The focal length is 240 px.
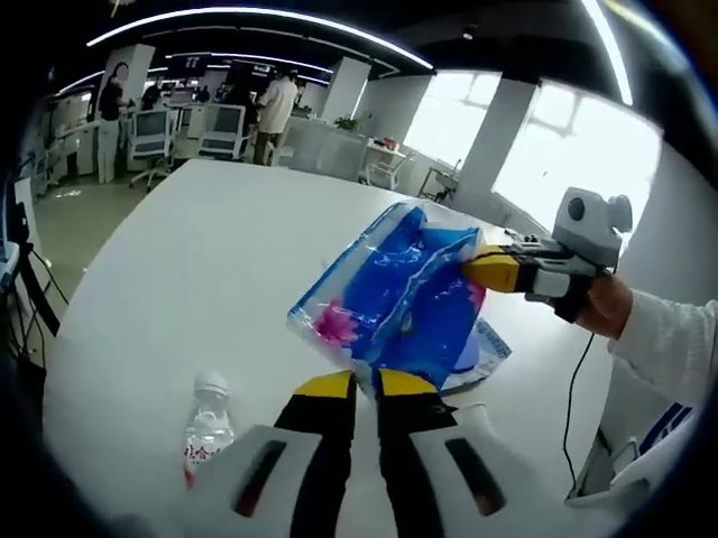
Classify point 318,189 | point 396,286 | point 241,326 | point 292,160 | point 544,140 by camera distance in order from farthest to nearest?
point 544,140 > point 292,160 > point 318,189 > point 241,326 > point 396,286

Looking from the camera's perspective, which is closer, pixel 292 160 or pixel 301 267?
pixel 301 267

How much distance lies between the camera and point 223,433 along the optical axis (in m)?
0.12

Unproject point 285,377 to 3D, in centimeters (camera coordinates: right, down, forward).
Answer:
(-8.9, 12.1, 22.9)

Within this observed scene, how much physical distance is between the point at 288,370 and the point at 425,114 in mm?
4658

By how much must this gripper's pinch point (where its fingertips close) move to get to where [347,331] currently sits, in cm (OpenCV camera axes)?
(-0.8, -1.4, 0.6)

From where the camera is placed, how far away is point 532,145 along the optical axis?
1978 millimetres

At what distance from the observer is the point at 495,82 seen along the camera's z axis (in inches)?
89.58

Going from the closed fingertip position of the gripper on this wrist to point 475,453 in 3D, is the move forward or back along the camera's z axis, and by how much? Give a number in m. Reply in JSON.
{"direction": "back", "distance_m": 0.079}

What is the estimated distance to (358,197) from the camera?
2.599ft

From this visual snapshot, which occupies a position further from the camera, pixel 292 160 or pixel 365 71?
pixel 365 71

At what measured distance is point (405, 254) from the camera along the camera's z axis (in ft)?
0.54

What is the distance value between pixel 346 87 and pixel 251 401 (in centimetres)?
601.3

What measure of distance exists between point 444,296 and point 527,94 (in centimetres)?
334.4

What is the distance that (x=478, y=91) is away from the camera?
2.57 m

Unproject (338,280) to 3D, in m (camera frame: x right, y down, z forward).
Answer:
(-0.018, 0.008, 0.146)

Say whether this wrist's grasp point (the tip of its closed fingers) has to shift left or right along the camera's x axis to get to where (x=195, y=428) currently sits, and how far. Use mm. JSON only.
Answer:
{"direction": "left", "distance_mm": 124}

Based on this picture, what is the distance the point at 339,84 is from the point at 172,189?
18.186 ft

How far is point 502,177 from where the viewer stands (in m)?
2.41

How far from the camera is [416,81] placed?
12.539ft

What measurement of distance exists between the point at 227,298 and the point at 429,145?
4141 millimetres

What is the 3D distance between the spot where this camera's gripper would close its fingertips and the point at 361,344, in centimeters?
0.8

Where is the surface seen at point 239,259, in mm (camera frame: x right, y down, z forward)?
(-209, -13, 349)

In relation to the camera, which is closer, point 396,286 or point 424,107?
point 396,286

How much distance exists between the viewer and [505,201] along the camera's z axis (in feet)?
7.70

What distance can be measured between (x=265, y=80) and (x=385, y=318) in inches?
132.96

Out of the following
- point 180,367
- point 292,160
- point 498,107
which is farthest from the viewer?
point 498,107
